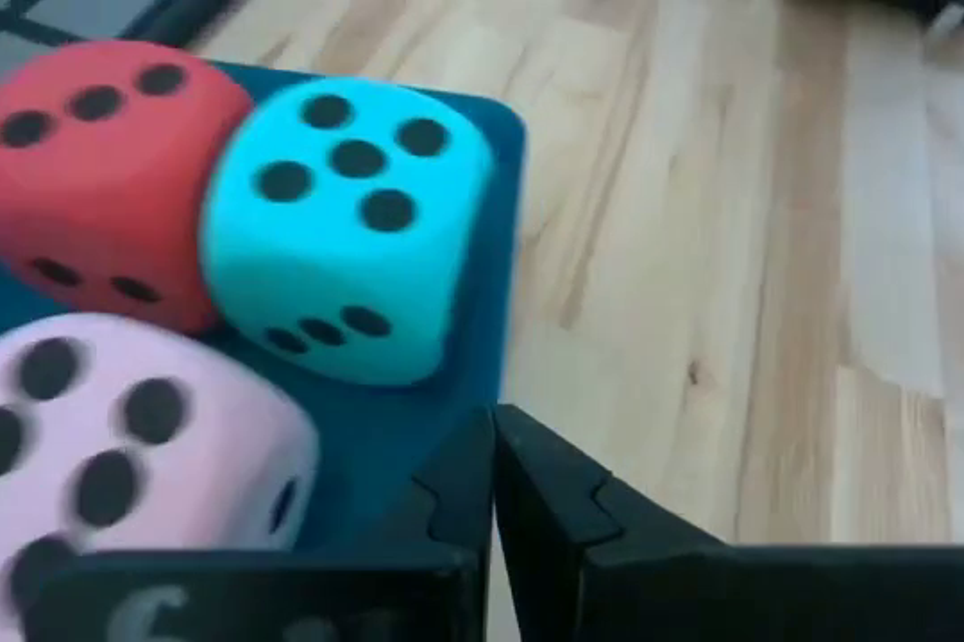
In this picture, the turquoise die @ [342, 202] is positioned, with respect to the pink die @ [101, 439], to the right.
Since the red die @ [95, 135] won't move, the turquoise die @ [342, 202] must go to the left in the image to meet it.
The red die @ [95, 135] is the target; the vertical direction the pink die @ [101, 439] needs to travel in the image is up.
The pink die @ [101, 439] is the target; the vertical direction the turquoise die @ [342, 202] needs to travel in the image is down.
